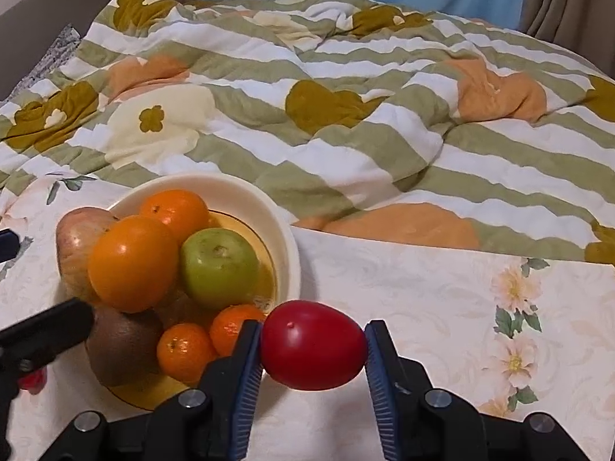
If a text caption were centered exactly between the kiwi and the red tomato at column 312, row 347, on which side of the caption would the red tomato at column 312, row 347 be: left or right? right
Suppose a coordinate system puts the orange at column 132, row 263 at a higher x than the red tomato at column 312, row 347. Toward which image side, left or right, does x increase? left
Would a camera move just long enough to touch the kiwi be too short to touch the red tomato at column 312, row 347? no
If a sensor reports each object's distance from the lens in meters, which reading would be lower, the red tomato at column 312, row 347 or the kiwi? the red tomato
